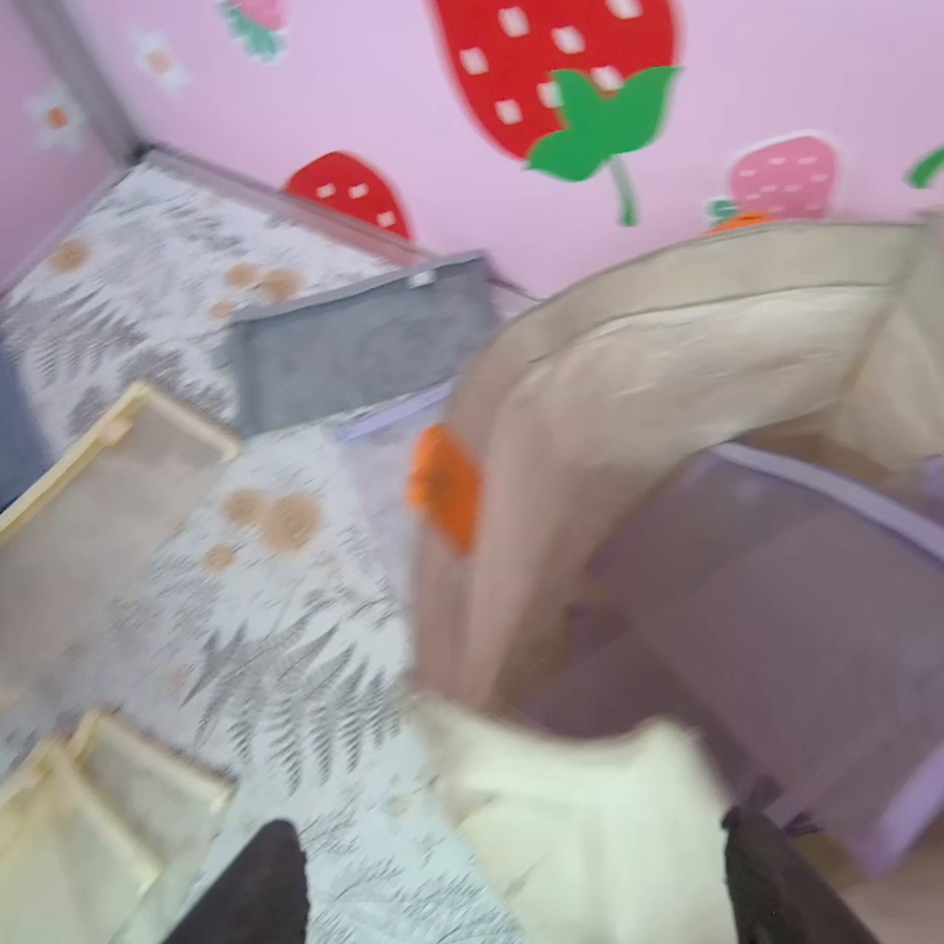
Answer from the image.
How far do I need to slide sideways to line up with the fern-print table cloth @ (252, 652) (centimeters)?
left 17.8 centimeters

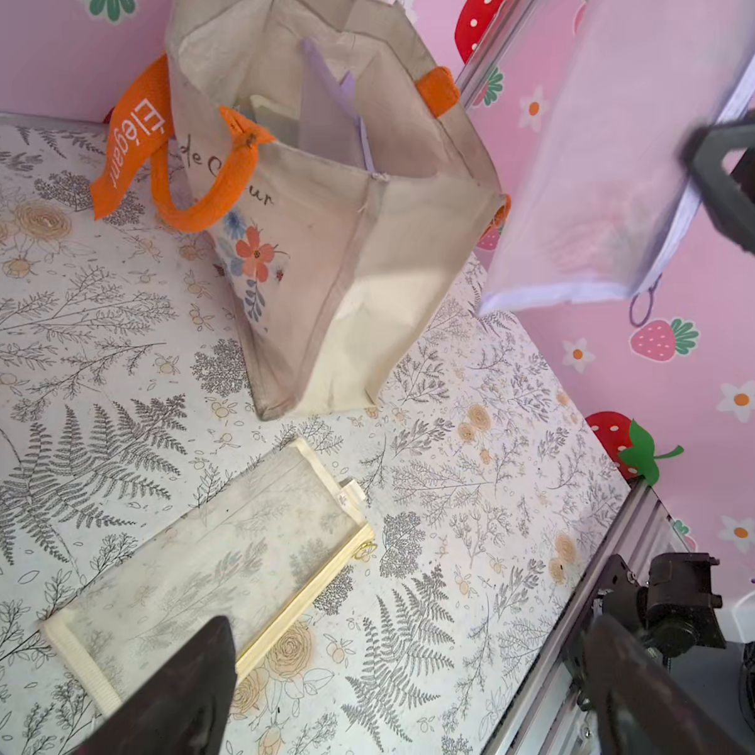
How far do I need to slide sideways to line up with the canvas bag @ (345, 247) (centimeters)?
left 5.0 centimeters

